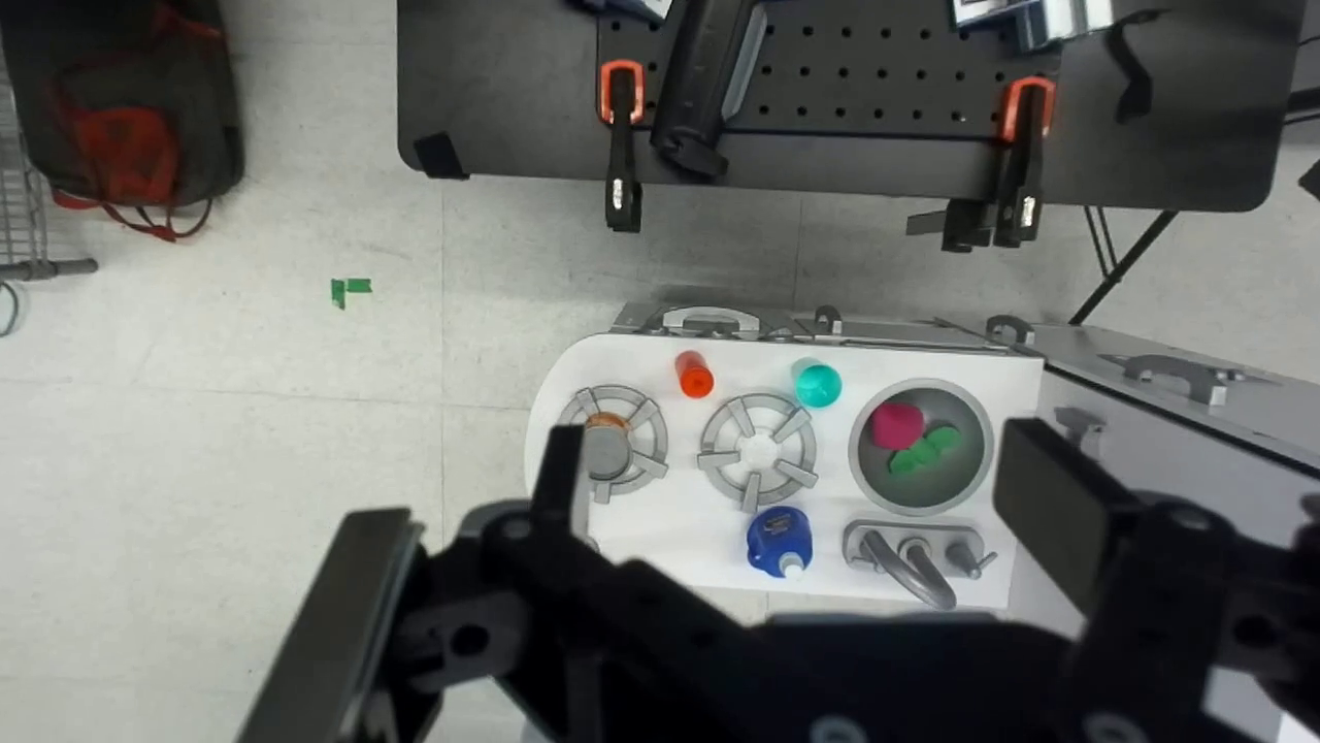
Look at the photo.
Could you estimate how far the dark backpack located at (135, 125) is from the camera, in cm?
118.1 cm
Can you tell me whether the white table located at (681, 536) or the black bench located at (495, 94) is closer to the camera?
the black bench
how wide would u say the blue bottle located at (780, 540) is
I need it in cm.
7.2 cm
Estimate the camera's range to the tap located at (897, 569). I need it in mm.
818 mm
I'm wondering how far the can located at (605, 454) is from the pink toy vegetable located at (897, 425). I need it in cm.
33.4 cm
